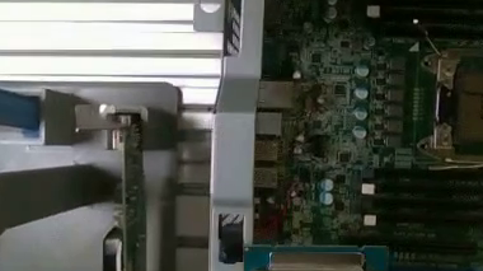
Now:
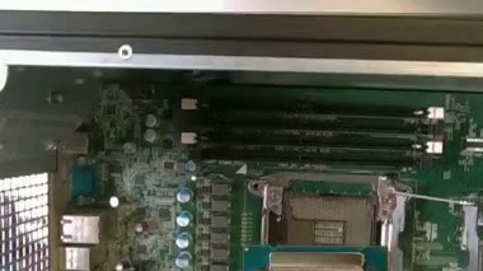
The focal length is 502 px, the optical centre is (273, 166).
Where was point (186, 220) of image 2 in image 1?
[365, 93]
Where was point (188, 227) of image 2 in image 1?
[365, 101]
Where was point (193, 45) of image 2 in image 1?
out of view
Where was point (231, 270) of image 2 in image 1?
[404, 143]
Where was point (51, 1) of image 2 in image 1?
out of view
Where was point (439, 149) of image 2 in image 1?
out of view
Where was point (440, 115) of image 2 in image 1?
out of view
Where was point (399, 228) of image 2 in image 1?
out of view
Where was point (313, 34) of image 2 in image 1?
out of view
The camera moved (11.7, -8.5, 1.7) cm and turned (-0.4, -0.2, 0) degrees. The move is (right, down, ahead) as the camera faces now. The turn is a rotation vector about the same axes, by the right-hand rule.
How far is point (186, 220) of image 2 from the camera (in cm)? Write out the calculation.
Match in image 1: (365, 93)
Lens distortion: small
Without the rotation = (365, 93) rotated by (0.4, 0.2, 0) degrees = (367, 89)
Parallax in x = 367 − 186 = 181 px
Pixels from centre = 367 − 273 = 94 px
Depth = (focal length × move right − pixels from centre × move ahead) ÷ parallax = (502 × 11.7 − 94 × 1.7) ÷ 181 = (5873.4 − 159.8) ÷ 181 = 5713.6 ÷ 181 = 31.6 cm
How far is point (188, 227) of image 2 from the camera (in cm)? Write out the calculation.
Match in image 1: (365, 101)
Lens distortion: small
Without the rotation = (365, 101) rotated by (0.4, 0.2, 0) degrees = (367, 97)
Parallax in x = 367 − 188 = 179 px
Pixels from centre = 367 − 273 = 94 px
Depth = (focal length × move right − pixels from centre × move ahead) ÷ parallax = (502 × 11.7 − 94 × 1.7) ÷ 179 = (5873.4 − 159.8) ÷ 179 = 5713.6 ÷ 179 = 31.9 cm
